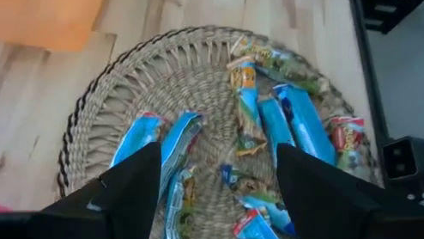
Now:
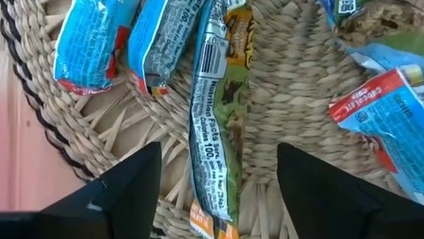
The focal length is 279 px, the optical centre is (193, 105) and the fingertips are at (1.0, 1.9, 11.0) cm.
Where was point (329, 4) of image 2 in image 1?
[226, 178]
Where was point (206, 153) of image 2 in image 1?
out of view
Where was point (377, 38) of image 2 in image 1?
[247, 193]
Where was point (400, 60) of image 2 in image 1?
[258, 203]
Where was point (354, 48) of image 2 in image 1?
[239, 197]
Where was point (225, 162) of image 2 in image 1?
out of view
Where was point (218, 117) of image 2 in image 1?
[178, 230]
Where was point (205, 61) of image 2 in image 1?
[173, 201]
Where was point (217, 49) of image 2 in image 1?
[179, 195]
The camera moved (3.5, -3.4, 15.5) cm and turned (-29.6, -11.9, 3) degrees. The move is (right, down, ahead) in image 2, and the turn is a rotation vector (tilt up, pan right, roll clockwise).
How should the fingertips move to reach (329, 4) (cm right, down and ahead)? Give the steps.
In image 1: (226, 178)
Lens distortion: small
Corrected for the turn = (226, 178) rotated by (29.6, 11.9, -3) degrees = (289, 26)
Parallax in x = 289 − 329 = -40 px
Pixels from centre = 289 − 193 = 96 px
Depth = (focal length × move right − pixels from centre × move ahead) ÷ parallax = (279 × 3.5 − 96 × 15.5) ÷ (-40) = (976.5 − 1488) ÷ (-40) = -511.5 ÷ (-40) = 12.8 cm
Right of the camera = (x − centre x) × depth ÷ focal length = (329 − 193) × 12.8 ÷ 279 = 6.2 cm
Down from the camera = (y − centre y) × depth ÷ focal length = (4 − 105) × 12.8 ÷ 279 = -4.6 cm
From the fingertips = (right, down, depth) − fingertips = (6.2, -4.6, 12.8) − (1.0, 1.9, 11.0) = (5.2, -6.5, 1.8) cm
Would the fingertips close on that exact spot? no
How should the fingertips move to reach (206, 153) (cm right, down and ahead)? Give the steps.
In image 1: out of view, so can't triangulate
Estimated depth ≈ 13.0 cm
Right of the camera = (x − centre x) × depth ÷ focal length = (206 − 193) × 13.0 ÷ 279 = 0.6 cm
Down from the camera = (y − centre y) × depth ÷ focal length = (153 − 105) × 13.0 ÷ 279 = 2.2 cm
From the fingertips = (right, down, depth) − fingertips = (0.6, 2.2, 13.0) − (1.0, 1.9, 11.0) = (-0.4, 0.3, 2.0) cm
Would the fingertips close on that exact spot? no
